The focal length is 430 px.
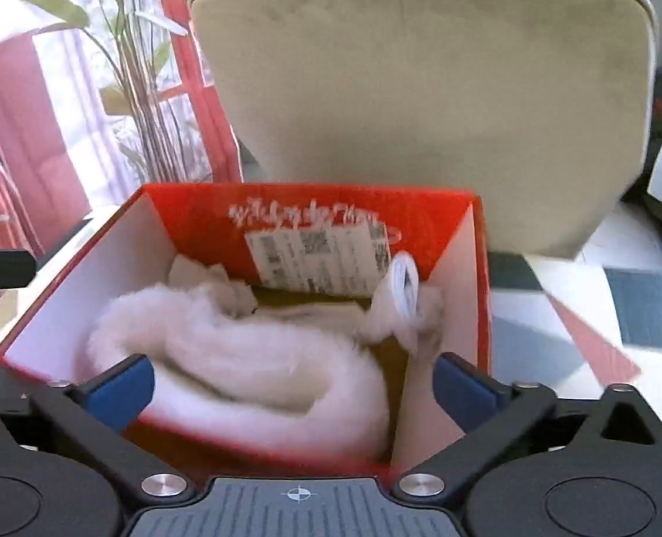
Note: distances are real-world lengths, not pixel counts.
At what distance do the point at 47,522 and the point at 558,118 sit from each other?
38.8cm

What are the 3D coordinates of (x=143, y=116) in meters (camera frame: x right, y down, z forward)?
(-0.324, -0.266, 0.685)

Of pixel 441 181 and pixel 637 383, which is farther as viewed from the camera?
pixel 441 181

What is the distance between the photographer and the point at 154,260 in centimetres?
40.2

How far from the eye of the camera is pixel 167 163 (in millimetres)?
767

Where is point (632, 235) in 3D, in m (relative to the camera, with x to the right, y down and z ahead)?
(1.004, -0.100, 1.201)

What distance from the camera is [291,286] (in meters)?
0.418

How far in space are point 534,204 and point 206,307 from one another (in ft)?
1.067

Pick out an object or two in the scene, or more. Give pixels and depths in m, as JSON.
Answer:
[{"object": "potted plant", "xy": [120, 21], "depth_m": 0.578}, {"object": "red cardboard box", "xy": [481, 290], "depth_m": 0.247}]

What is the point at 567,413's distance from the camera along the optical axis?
7.9cm

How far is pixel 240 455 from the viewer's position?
185 millimetres

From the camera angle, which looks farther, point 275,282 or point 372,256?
point 275,282

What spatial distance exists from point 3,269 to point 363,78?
0.952 ft

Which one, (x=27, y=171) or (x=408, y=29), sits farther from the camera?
(x=27, y=171)

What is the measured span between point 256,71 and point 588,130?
0.985ft

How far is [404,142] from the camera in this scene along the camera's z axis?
0.376m

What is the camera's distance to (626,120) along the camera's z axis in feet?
1.002

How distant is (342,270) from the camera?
1.285ft
